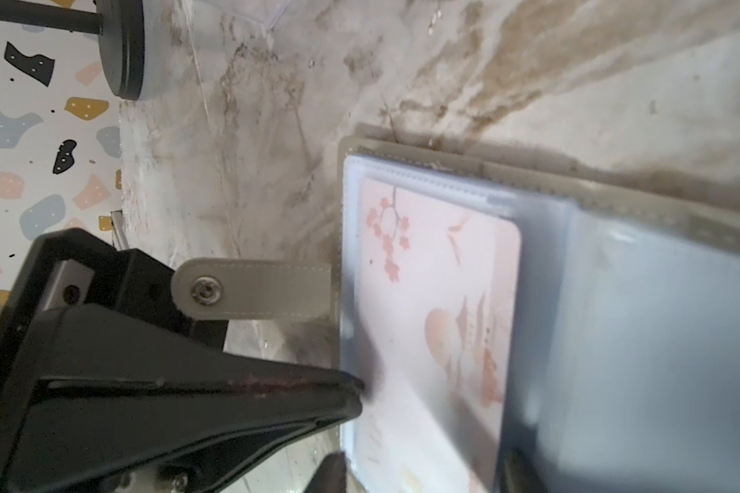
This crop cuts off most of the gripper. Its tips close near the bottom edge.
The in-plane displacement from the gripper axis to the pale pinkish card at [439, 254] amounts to 3 millimeters right and 37 millimeters up.
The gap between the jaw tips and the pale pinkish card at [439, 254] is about 45 millimeters.
